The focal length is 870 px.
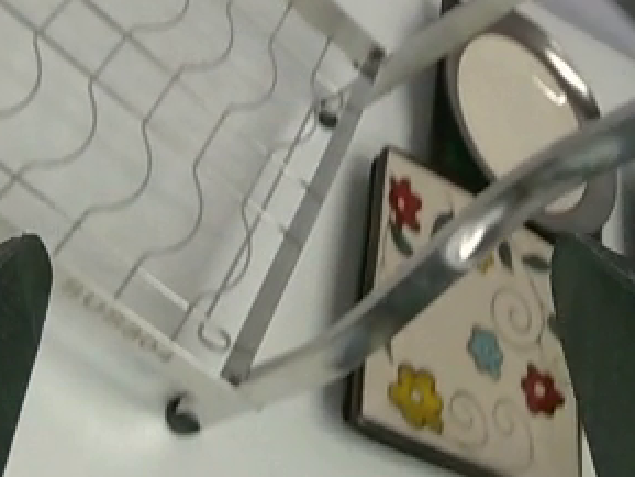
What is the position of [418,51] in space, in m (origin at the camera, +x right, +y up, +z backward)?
(0.068, 0.126, -0.572)

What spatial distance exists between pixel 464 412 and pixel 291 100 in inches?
9.66

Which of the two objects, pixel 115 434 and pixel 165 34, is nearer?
pixel 115 434

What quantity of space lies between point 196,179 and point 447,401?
231 mm

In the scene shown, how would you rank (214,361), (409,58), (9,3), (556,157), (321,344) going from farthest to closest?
(409,58) → (214,361) → (9,3) → (321,344) → (556,157)

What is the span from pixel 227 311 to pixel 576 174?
268 mm

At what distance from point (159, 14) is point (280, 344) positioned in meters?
0.220

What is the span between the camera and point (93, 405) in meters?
0.466

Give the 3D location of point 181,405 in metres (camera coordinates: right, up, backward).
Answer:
(-0.075, -0.091, -0.484)

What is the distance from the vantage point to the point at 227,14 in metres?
0.565

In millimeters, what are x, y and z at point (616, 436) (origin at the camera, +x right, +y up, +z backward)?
(42, -27, -124)

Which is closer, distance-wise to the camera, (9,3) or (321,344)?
(321,344)

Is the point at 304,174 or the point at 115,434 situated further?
the point at 304,174

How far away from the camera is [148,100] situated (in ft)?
1.638

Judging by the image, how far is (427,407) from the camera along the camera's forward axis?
0.580 meters

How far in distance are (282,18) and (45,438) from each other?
329 millimetres

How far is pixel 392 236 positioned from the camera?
2.004 ft

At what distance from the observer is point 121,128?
1.574 ft

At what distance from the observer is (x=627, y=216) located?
0.856m

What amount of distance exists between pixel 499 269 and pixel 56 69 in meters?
0.376

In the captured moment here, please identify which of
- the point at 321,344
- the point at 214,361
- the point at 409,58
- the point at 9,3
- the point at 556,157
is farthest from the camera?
the point at 409,58

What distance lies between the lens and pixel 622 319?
119 millimetres

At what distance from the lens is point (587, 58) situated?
37.19 inches
